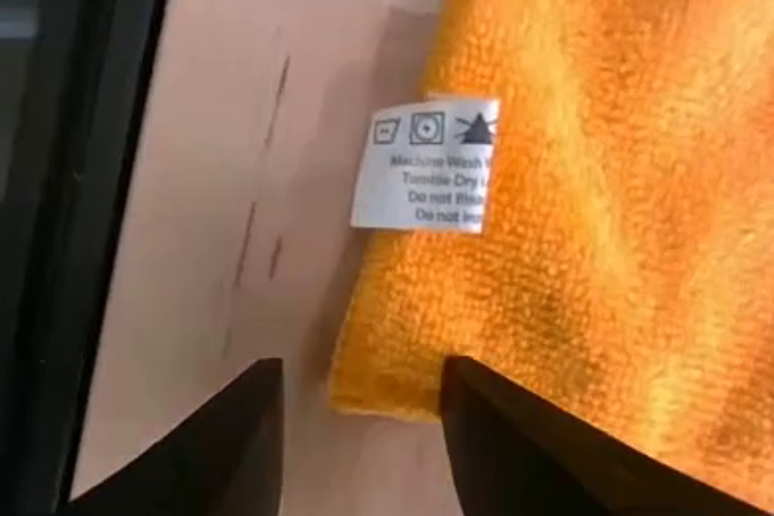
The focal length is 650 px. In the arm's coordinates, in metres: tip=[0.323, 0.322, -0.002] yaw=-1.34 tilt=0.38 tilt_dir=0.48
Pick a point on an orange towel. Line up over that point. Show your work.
Orange towel: at (687, 283)
Where the gripper would land: (376, 384)
Error right in the picture ≈ 0.049 m
Error up in the picture ≈ 0.017 m
Picture right, in the arm's axes = (cos(yaw), sin(yaw)) = (cos(-1.34), sin(-1.34)) = (0.229, -0.973)
Picture up, in the arm's axes = (-sin(yaw), cos(yaw)) = (0.973, 0.229)
Move = error right × picture right + error up × picture up = 0.049 × (0.229, -0.973) + 0.017 × (0.973, 0.229) = (0.028, -0.044) m
Target = tip + move = (0.323, 0.322) + (0.028, -0.044) = (0.351, 0.278) m
Length of the move = √(0.028² + (-0.044)²) = 0.052 m
Lined up already (within 0.02 m)? 0.052 ≥ 0.02, so no
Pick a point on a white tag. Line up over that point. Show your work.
White tag: at (428, 147)
Where the gripper would land: (376, 384)
Error right in the picture ≈ 0.008 m
Error up in the picture ≈ 0.038 m
Picture right, in the arm's axes = (cos(yaw), sin(yaw)) = (cos(-1.34), sin(-1.34)) = (0.229, -0.973)
Picture up, in the arm's axes = (-sin(yaw), cos(yaw)) = (0.973, 0.229)
Move = error right × picture right + error up × picture up = 0.008 × (0.229, -0.973) + 0.038 × (0.973, 0.229) = (0.039, 0.001) m
Target = tip + move = (0.323, 0.322) + (0.039, 0.001) = (0.362, 0.323) m
Length of the move = √(0.039² + 0.001²) = 0.039 m
Lined up already (within 0.02 m)? 0.039 ≥ 0.02, so no
